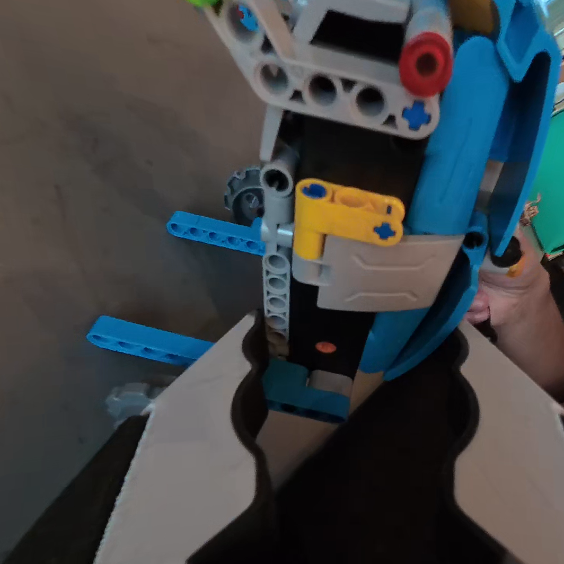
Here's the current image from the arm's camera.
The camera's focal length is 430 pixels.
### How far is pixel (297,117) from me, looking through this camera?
approx. 9.7 centimetres

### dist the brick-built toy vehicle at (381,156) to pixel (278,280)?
approx. 4.4 centimetres

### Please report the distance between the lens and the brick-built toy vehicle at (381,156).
approx. 8.7 centimetres

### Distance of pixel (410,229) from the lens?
approx. 9.5 centimetres

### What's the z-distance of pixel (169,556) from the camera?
approx. 6.2 centimetres

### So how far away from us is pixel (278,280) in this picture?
approx. 11.8 centimetres

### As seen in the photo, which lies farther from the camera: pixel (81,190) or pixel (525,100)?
pixel (81,190)

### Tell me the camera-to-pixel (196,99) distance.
approx. 25.8 centimetres

